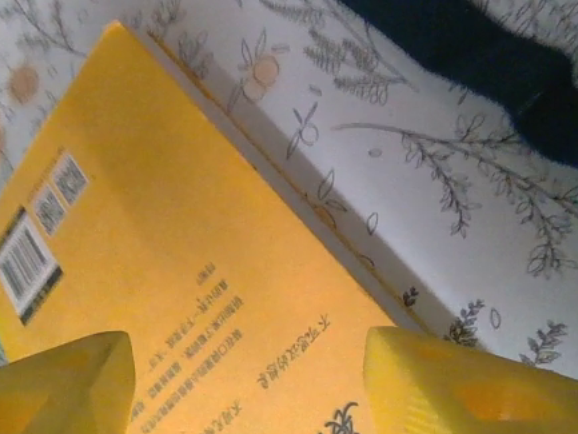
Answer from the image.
If a robot mixed up left and right and fetched what it thought was the right one of the book at pixel (174, 277) and the dark bag strap at pixel (413, 10) in this image, which would it bring, the book at pixel (174, 277) or the dark bag strap at pixel (413, 10)?
[A] the dark bag strap
[B] the book
B
Which side of the gripper, left or right, faces away from the dark bag strap at pixel (413, 10) in the camera image?
[A] left
[B] right
A
When a scanner sweeps this picture from top to bottom, does it reach the dark bag strap at pixel (413, 10) earlier than the book at pixel (174, 277)?
[A] yes
[B] no
A
After a quarter turn clockwise of the image, which of the dark bag strap at pixel (413, 10) or the book at pixel (174, 277) lies closer to the left edge?
[A] the book
[B] the dark bag strap
A
